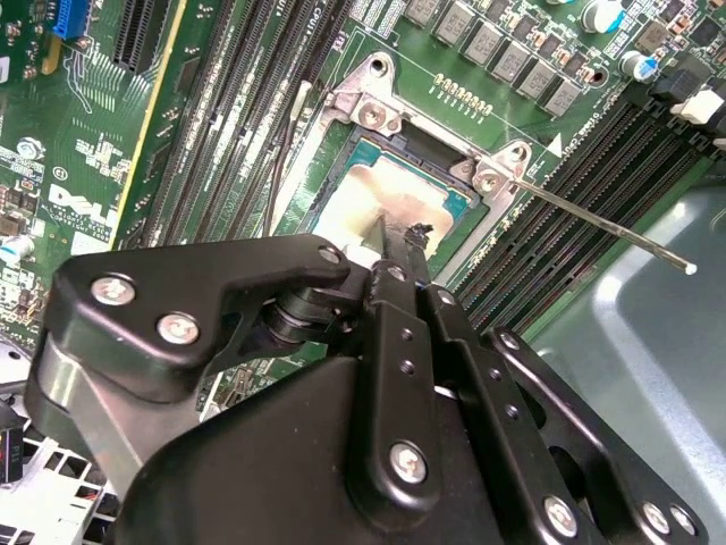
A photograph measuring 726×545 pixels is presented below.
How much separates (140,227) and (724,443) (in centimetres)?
19.4

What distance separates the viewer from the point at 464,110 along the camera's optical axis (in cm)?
14.6

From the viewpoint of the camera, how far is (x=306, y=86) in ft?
0.469

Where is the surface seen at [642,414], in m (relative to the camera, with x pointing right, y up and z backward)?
(0.091, -0.047, -0.144)

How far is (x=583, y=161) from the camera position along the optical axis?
153 mm

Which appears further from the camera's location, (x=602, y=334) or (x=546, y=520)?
(x=602, y=334)

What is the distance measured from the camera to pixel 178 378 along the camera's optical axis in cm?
6.4

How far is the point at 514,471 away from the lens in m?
0.071

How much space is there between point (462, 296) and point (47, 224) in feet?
0.550

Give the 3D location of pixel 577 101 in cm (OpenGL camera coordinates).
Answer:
(7.0, 5.5, -14.4)

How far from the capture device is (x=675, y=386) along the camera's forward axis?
0.141 metres

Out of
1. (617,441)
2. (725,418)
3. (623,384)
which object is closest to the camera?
(617,441)

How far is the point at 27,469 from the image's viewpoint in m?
0.231

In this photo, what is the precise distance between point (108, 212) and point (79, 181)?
0.048 feet

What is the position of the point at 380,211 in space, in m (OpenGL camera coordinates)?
(0.007, 0.021, -0.161)

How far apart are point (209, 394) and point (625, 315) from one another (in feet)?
0.624

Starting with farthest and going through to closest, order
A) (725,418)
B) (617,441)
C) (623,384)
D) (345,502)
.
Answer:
1. (623,384)
2. (725,418)
3. (617,441)
4. (345,502)

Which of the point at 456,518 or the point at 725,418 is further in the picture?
the point at 725,418

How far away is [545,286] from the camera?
7.23 inches

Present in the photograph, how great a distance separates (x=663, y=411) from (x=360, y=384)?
11.6 centimetres

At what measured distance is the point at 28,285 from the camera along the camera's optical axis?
0.190m

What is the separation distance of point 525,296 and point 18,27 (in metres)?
0.187

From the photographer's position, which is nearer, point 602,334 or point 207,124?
point 207,124
